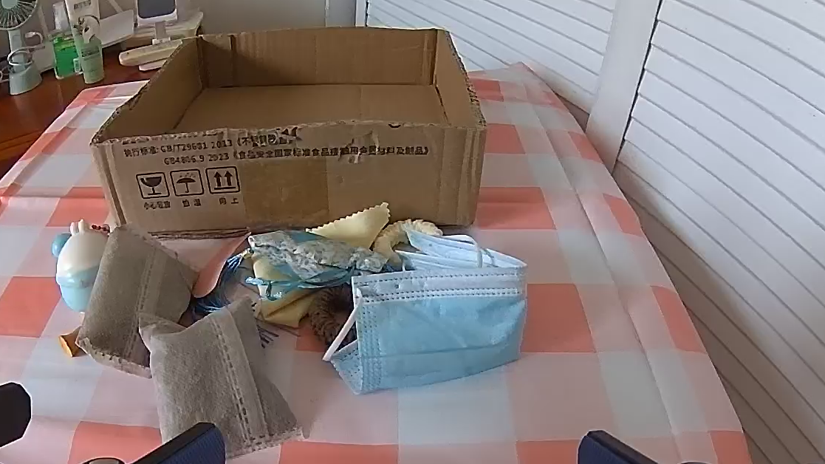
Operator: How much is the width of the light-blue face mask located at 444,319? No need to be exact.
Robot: 0.09 m
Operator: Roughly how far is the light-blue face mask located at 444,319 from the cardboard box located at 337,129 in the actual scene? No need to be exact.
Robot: 0.13 m
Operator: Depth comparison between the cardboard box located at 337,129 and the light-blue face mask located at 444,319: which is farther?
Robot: the cardboard box
